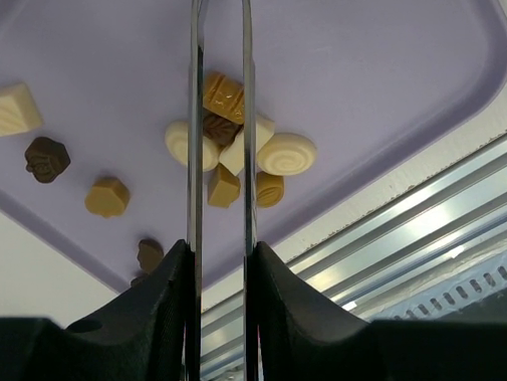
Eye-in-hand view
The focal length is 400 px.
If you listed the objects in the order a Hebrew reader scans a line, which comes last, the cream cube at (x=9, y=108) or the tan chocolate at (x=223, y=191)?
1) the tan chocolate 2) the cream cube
2

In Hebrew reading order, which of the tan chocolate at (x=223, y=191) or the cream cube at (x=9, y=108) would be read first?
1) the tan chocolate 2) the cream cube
1

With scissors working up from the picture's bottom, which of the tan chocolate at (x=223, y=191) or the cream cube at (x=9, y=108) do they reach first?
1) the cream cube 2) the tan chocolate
2

